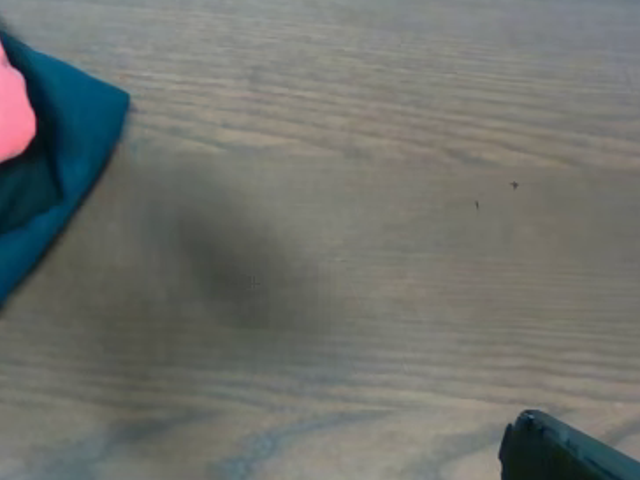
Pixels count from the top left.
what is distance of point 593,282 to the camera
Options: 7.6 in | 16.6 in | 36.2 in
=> 16.6 in
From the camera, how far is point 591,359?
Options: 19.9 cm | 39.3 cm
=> 39.3 cm
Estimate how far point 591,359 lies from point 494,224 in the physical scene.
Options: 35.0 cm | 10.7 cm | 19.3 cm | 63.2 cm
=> 10.7 cm
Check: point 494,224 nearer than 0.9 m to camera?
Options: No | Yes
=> Yes
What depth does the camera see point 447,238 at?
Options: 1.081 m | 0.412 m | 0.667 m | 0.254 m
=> 0.412 m
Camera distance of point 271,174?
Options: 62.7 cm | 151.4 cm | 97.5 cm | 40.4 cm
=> 40.4 cm
